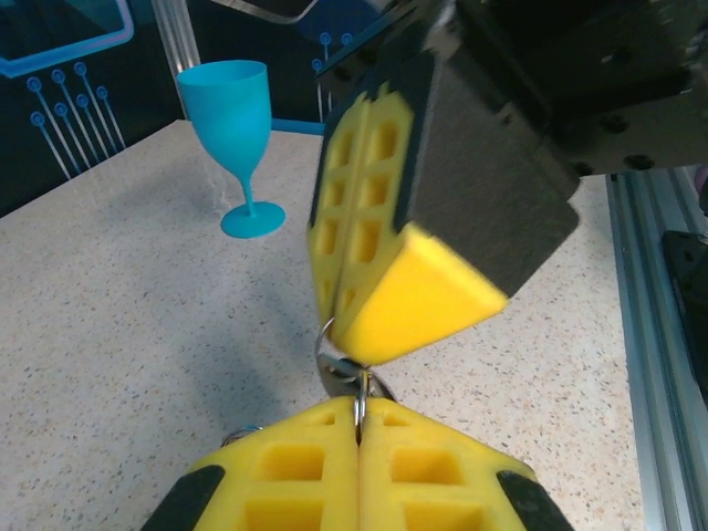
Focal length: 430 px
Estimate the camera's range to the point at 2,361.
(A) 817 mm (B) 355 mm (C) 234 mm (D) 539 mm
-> B
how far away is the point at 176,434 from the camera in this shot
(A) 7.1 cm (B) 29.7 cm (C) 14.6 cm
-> B
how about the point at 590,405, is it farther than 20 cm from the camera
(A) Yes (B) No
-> A
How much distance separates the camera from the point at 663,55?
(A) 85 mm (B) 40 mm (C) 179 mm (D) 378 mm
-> A
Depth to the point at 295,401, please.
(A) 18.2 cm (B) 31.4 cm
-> B
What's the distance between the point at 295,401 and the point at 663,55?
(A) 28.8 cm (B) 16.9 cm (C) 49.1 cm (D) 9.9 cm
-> A
